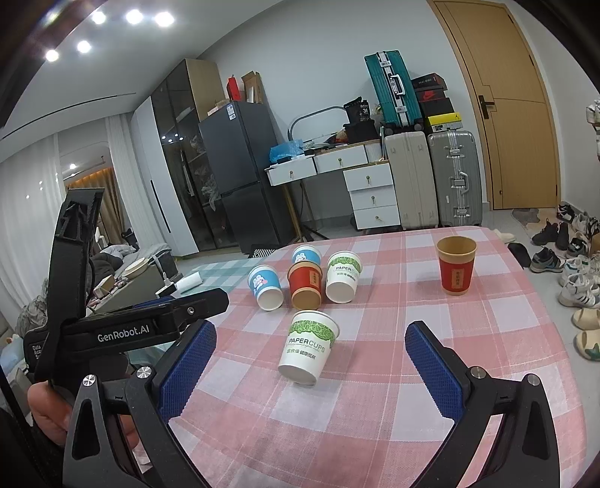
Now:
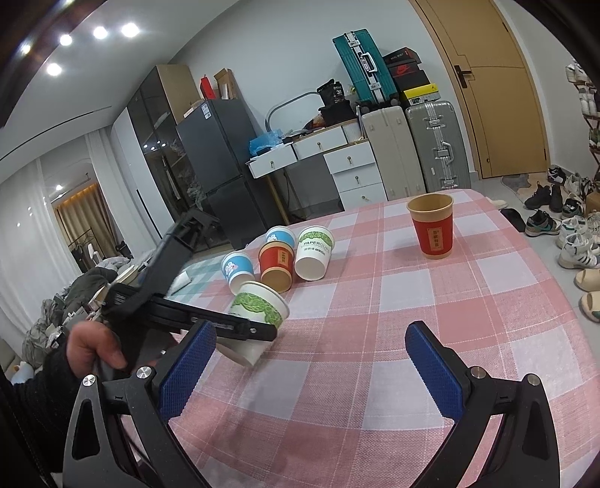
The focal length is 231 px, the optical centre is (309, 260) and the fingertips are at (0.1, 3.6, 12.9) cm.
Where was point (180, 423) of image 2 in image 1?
[208, 432]
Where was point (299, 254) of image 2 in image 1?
[331, 278]
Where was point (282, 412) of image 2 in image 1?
[318, 425]
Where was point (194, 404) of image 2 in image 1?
[223, 414]
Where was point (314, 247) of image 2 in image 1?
[346, 273]
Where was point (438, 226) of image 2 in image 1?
[462, 268]
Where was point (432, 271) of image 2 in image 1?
[451, 307]
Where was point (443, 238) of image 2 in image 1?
[464, 278]
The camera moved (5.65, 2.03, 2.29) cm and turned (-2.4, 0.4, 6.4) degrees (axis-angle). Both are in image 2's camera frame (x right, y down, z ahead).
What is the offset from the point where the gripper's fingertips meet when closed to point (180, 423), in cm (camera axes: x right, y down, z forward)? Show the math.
Same point in image 1: (208, 432)
Lens distortion: too large to triangulate
Estimated depth ≈ 21.1 cm
Right of the camera ≈ -17.1 cm
Down from the camera ≈ 21.7 cm
Offset = (right, down, depth) − fingertips = (-17.1, 21.7, 21.1) − (0.1, 3.6, 12.9) = (-17.2, 18.1, 8.2) cm
Between the fingers? no
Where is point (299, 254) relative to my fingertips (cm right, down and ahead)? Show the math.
Same point in image 1: (331, 278)
Lens distortion: small
With the camera's turn undone = (331, 278) rotated by (2.4, -0.4, -6.4) degrees = (331, 266)
Parallax in x = 331 − 299 = 32 px
Pixels from centre = 331 − 309 = 22 px
Depth = (focal length × move right − pixels from centre × move ahead) / parallax = (231 × 5.65 − 22 × 2.29) / 32 = (1305.15 − 50.38) / 32 = 1254.77 / 32 = 39.2 cm
Right of the camera ≈ -1.8 cm
Down from the camera ≈ -0.9 cm
Offset = (right, down, depth) − fingertips = (-1.8, -0.9, 39.2) − (0.1, 3.6, 12.9) = (-1.9, -4.5, 26.3) cm
Between the fingers? no
